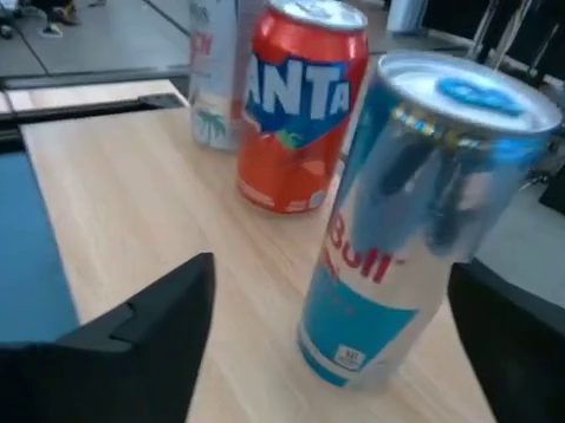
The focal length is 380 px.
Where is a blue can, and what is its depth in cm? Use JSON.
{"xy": [458, 124], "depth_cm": 9.3}
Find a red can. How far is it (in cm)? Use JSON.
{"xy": [307, 60], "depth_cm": 18.6}
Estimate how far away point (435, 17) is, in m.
4.30
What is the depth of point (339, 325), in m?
0.15
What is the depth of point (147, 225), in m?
0.23
